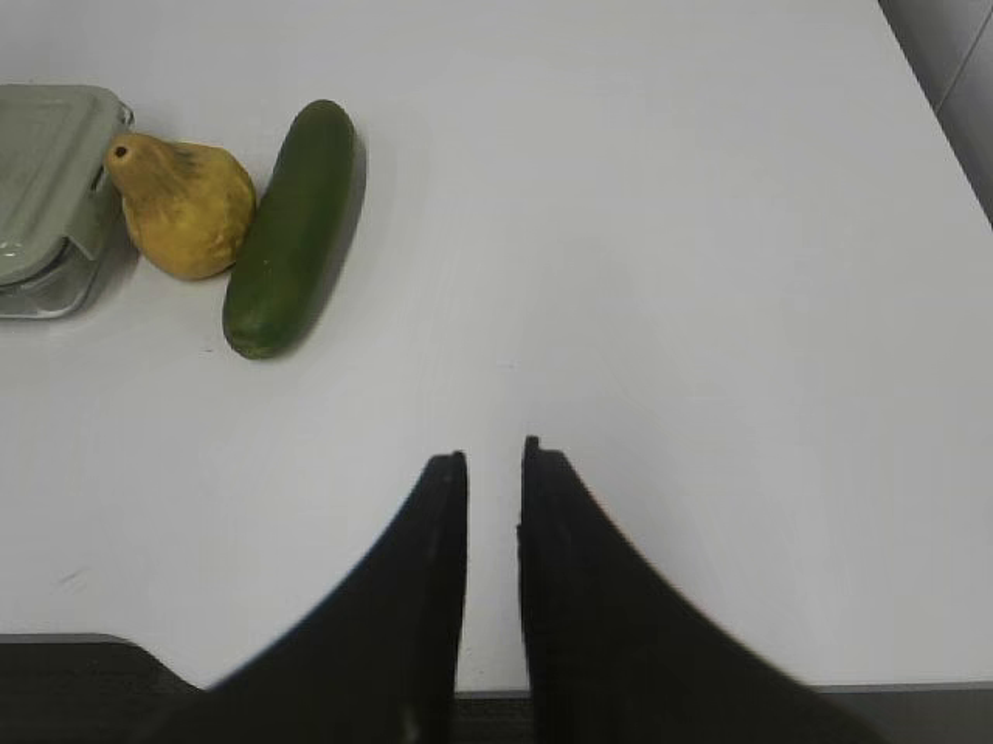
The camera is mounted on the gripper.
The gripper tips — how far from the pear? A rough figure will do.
0.32 meters
